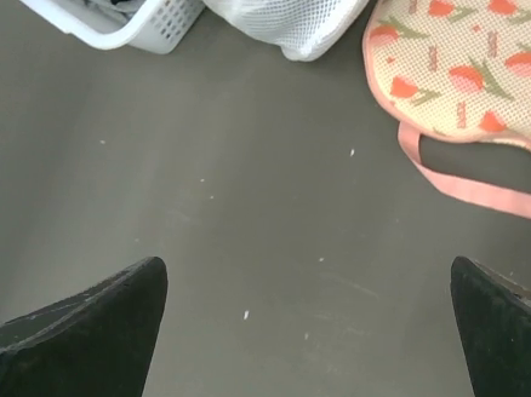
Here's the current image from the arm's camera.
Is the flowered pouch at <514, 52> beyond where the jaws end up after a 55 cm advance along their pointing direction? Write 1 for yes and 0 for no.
0
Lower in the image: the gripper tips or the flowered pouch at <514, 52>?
the gripper tips
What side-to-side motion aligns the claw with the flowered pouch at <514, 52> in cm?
right: 16.4 cm
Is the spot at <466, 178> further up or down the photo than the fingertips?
up
